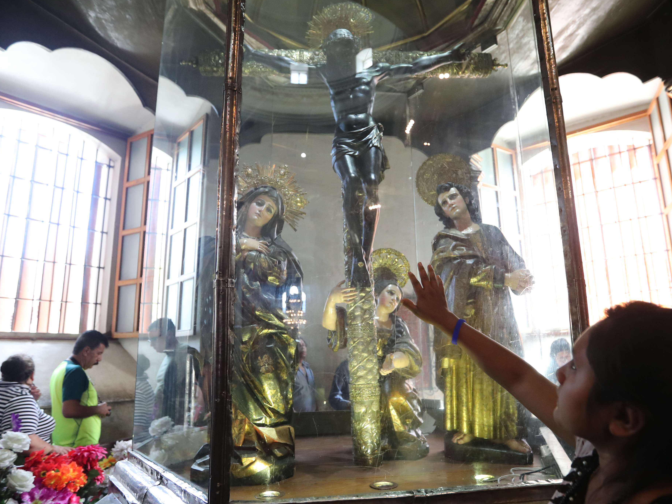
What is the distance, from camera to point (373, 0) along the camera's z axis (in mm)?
2732

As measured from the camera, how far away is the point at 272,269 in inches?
80.3

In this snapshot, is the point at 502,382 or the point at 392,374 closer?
the point at 502,382

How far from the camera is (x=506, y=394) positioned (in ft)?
6.50

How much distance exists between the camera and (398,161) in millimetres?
2358

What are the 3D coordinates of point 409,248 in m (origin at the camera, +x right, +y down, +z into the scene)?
(0.33, -0.01, 2.27)

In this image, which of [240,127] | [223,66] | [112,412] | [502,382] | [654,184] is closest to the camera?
[502,382]

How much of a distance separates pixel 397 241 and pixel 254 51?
1.09 metres

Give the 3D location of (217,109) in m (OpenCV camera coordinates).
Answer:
(-0.39, -0.47, 1.75)

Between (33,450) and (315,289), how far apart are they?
5.78 ft

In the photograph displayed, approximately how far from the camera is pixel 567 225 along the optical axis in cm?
161

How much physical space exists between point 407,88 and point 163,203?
1258 millimetres

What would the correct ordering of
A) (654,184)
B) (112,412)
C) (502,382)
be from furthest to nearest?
(654,184), (112,412), (502,382)

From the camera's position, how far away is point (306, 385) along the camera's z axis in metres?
2.09

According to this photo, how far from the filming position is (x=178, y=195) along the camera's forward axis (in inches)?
82.1

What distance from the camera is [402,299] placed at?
4.43 feet

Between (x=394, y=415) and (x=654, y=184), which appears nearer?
(x=394, y=415)

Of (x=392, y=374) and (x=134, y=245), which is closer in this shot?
(x=392, y=374)

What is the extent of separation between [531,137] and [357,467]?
1417 mm

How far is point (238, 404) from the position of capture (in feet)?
5.92

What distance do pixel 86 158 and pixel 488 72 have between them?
5.33 meters

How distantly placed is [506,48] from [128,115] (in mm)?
4718

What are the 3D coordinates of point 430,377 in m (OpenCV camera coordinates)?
(0.41, 0.54, 2.19)
